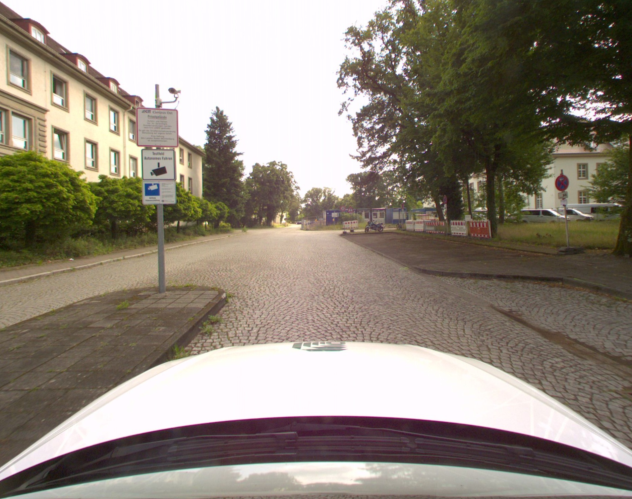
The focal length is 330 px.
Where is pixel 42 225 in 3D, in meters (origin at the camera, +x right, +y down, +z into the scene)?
(-10.94, -0.98, 12.91)

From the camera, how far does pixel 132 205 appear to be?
18.9m

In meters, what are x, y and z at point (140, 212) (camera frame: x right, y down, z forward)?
(-10.79, -2.26, 19.78)

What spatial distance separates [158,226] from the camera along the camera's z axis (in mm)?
28158

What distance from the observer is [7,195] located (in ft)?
38.4

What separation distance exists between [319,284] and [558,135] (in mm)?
8592

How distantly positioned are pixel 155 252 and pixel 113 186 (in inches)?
175

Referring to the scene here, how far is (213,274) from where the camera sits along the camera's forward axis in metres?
9.23

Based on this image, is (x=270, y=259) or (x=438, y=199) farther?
(x=438, y=199)

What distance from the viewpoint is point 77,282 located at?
9.13 meters

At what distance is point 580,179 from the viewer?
4368cm

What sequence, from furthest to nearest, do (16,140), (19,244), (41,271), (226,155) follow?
1. (226,155)
2. (16,140)
3. (19,244)
4. (41,271)

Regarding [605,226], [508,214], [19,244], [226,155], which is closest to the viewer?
[605,226]

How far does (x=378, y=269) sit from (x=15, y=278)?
11.5m

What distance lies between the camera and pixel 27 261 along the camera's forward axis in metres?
12.6

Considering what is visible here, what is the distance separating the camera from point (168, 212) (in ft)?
77.8

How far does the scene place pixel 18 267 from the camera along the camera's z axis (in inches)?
476

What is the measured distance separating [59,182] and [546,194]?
54475 millimetres

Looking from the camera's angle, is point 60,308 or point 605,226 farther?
point 605,226

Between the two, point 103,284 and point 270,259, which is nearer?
point 103,284

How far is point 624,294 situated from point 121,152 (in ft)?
107

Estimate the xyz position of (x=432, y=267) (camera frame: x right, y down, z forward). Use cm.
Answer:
(354, 52, 1005)

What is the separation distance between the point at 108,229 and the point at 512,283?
2494 cm
